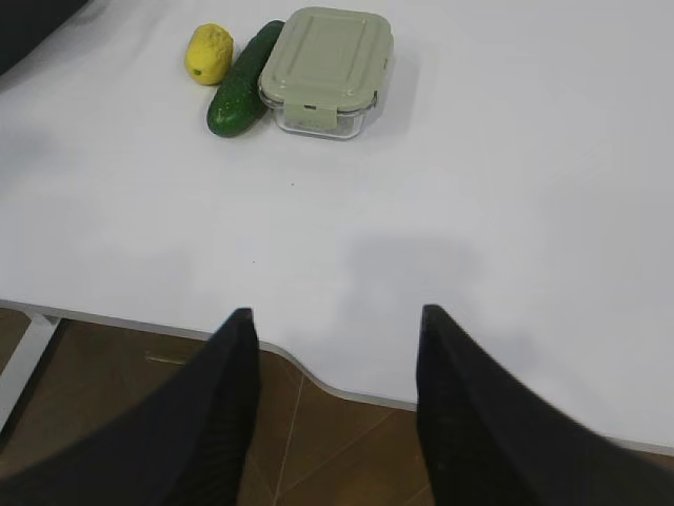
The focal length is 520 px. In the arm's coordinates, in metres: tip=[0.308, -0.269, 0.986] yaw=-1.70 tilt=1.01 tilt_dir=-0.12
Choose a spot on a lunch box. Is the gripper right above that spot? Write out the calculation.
Lunch box: at (324, 69)
Where the gripper would land: (331, 486)
Offset right in the image: about -0.003 m
Offset up in the image: about 0.321 m
Image right, in the arm's axes = (cos(yaw), sin(yaw)) = (cos(-1.70), sin(-1.70)) = (-0.129, -0.992)
Image up, in the arm's axes = (-sin(yaw), cos(yaw)) = (0.992, -0.129)
Move = offset right * image right + offset up * image up = -0.003 * (-0.129, -0.992) + 0.321 * (0.992, -0.129) = (0.319, -0.038) m
Target = tip + move = (0.308, -0.269) + (0.319, -0.038) = (0.627, -0.307) m
Length of the move = sqrt(0.319^2 + (-0.038)^2) = 0.321 m
Lined up (within 0.02 m)? 0.321 >= 0.02, so no
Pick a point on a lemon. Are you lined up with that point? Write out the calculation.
Lemon: at (210, 52)
Where the gripper would land: (331, 486)
Offset right in the image: about -0.113 m
Offset up in the image: about 0.377 m
Image right, in the arm's axes = (cos(yaw), sin(yaw)) = (cos(-1.70), sin(-1.70)) = (-0.129, -0.992)
Image up, in the arm's axes = (-sin(yaw), cos(yaw)) = (0.992, -0.129)
Move = offset right * image right + offset up * image up = -0.113 * (-0.129, -0.992) + 0.377 * (0.992, -0.129) = (0.389, 0.063) m
Target = tip + move = (0.308, -0.269) + (0.389, 0.063) = (0.697, -0.206) m
Length of the move = sqrt(0.389^2 + 0.063^2) = 0.394 m
Lined up (within 0.02 m)? 0.394 >= 0.02, so no
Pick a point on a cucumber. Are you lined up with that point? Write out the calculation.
Cucumber: at (241, 93)
Where the gripper would land: (331, 486)
Offset right in the image: about -0.079 m
Offset up in the image: about 0.320 m
Image right, in the arm's axes = (cos(yaw), sin(yaw)) = (cos(-1.70), sin(-1.70)) = (-0.129, -0.992)
Image up, in the arm's axes = (-sin(yaw), cos(yaw)) = (0.992, -0.129)
Move = offset right * image right + offset up * image up = -0.079 * (-0.129, -0.992) + 0.320 * (0.992, -0.129) = (0.328, 0.037) m
Target = tip + move = (0.308, -0.269) + (0.328, 0.037) = (0.636, -0.232) m
Length of the move = sqrt(0.328^2 + 0.037^2) = 0.330 m
Lined up (within 0.02 m)? 0.330 >= 0.02, so no
